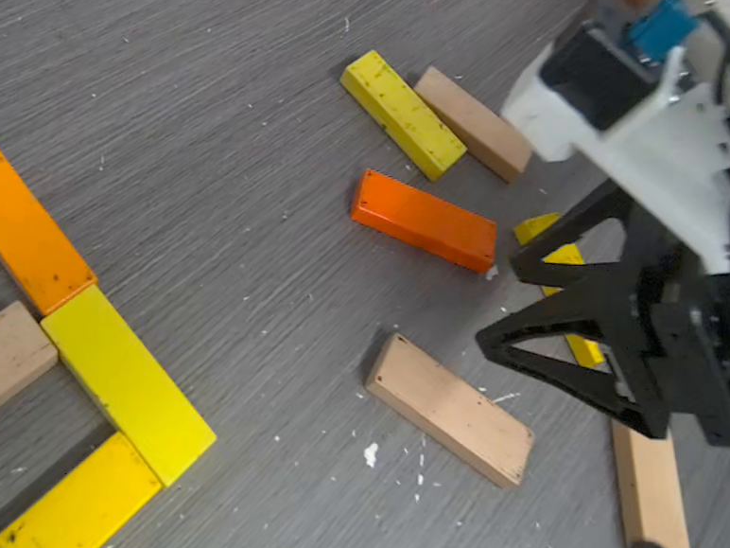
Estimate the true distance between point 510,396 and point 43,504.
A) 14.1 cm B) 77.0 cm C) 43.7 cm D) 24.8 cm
D
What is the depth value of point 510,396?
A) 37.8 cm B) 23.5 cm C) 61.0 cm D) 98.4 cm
A
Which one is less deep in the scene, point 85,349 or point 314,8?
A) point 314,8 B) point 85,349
B
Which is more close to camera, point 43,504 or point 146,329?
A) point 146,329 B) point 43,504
B
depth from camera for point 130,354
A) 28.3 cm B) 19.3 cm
A
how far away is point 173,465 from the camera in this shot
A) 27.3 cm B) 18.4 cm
A
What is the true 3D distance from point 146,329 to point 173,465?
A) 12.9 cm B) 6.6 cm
B
